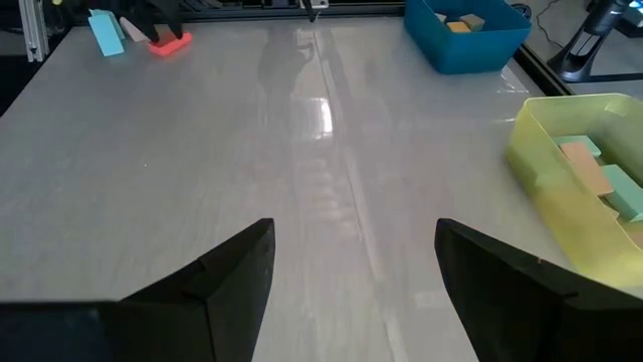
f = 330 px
Prompt: Which side of the image has the orange block at (577, 151) in it, left or right?
Response: right

Prompt: If you faced the camera, which of your ears, right or left, would be farther from the yellow plastic bin at (601, 116)?
Response: right

